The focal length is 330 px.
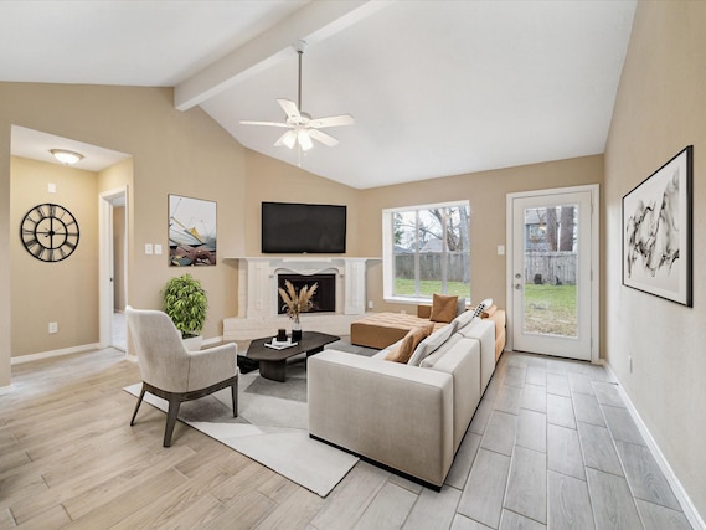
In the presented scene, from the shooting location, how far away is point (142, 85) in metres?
3.74

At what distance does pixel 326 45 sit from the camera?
2.95m

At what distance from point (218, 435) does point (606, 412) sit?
304 cm

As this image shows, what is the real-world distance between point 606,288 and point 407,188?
301cm

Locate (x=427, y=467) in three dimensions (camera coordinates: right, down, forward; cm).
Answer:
(39, 109, 177)

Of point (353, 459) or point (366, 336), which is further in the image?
point (366, 336)

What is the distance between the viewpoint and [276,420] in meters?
2.47

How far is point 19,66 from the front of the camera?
2666 millimetres

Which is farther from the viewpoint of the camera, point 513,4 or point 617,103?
point 617,103

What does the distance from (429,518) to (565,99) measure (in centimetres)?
365

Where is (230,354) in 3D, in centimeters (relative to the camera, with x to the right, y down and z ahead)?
(-95, 68, 245)

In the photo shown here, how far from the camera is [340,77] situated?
10.9 ft

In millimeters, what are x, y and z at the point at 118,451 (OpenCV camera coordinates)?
(-1526, 1207, 2041)

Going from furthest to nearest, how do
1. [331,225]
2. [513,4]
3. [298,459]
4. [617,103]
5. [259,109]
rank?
[331,225] > [259,109] > [617,103] > [513,4] > [298,459]

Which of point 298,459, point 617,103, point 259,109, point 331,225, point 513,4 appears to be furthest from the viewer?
point 331,225

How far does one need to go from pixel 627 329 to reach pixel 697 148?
1852 millimetres

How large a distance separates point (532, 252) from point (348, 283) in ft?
8.96

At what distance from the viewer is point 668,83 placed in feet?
6.56

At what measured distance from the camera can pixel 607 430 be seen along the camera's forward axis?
248 cm

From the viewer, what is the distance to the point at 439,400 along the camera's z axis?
1.73 meters

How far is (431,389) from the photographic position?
5.75ft

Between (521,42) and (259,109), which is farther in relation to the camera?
(259,109)

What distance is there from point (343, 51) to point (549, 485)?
3.59 m
